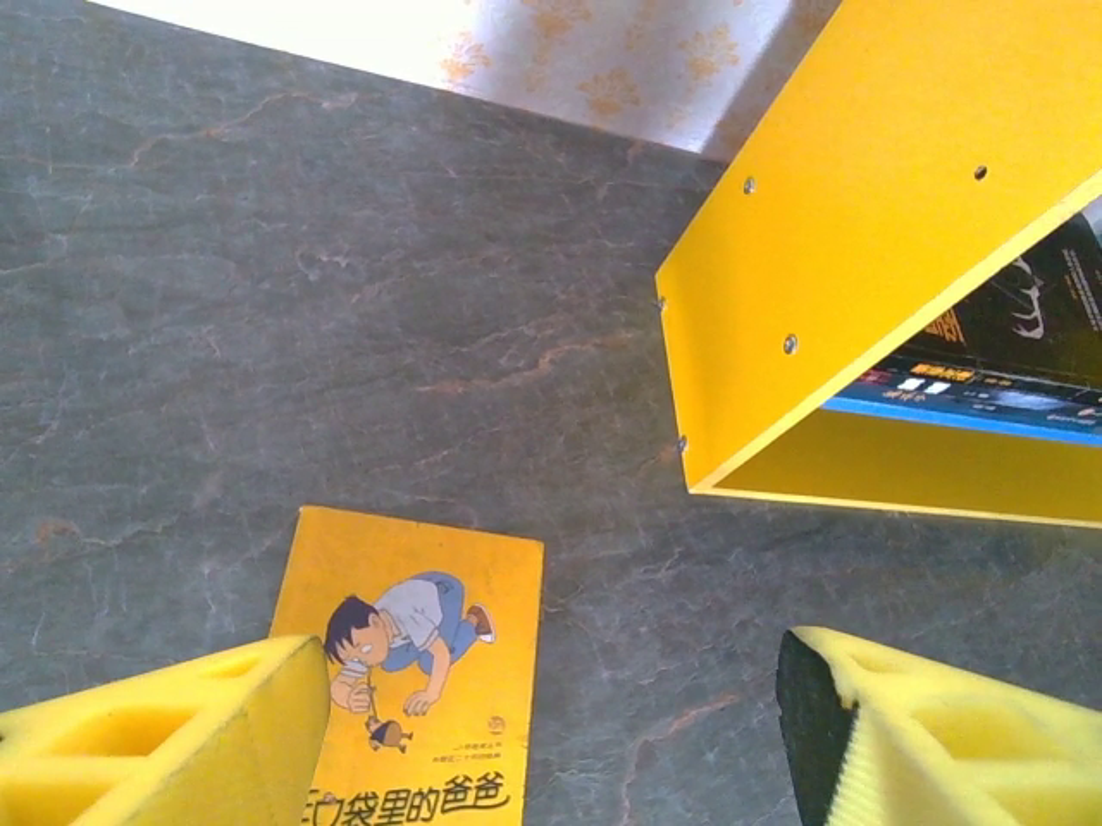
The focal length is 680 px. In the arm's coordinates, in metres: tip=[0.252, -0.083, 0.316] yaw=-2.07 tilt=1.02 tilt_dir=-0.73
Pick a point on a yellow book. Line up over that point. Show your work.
Yellow book: at (422, 611)
Going straight down, the gripper lands at: (355, 766)
Offset right in the picture ≈ 0.027 m
Offset up in the picture ≈ 0.077 m
Picture right, in the arm's axes = (cos(yaw), sin(yaw)) = (cos(-2.07), sin(-2.07)) = (-0.479, -0.878)
Picture up, in the arm's axes = (-sin(yaw), cos(yaw)) = (0.878, -0.479)
Move = offset right × picture right + offset up × picture up = 0.027 × (-0.479, -0.878) + 0.077 × (0.878, -0.479) = (0.055, -0.061) m
Target = tip + move = (0.252, -0.083) + (0.055, -0.061) = (0.307, -0.144) m
Length of the move = √(0.055² + (-0.061)²) = 0.082 m
Already lined up (within 0.02 m)? 0.082 ≥ 0.02, so no
